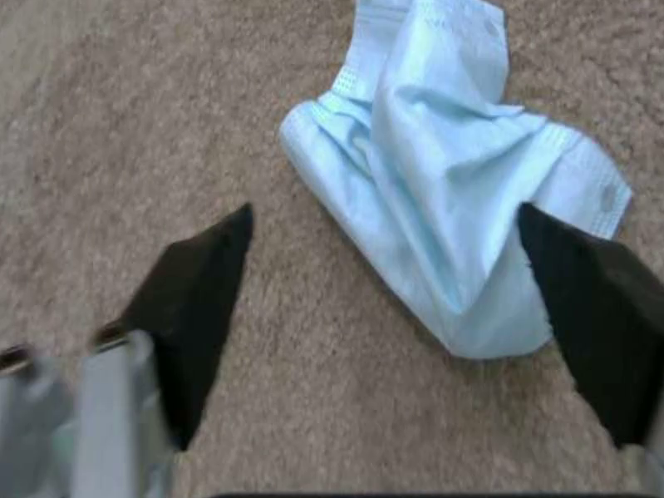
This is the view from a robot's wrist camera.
Give me the depth of the point at (443, 367). (in metres) 0.143 m
what is distance of the point at (446, 263) to the camera
(in metres) 0.127 m
please estimate depth for the point at (356, 308)
(in metres) 0.155 m
For the log: distance between the point at (443, 367) and the point at (356, 308)? (in metres) 0.036 m
How far back from the lens is the point at (565, 100)? (in metres) 0.144 m
Find the real distance, not the image one, between the point at (446, 263) and the point at (330, 411). (in metres) 0.061 m
Distance of the point at (472, 63) from camera < 0.08 m? nope
Please estimate how far the point at (472, 63) lies from the point at (565, 100). (in metres) 0.038 m
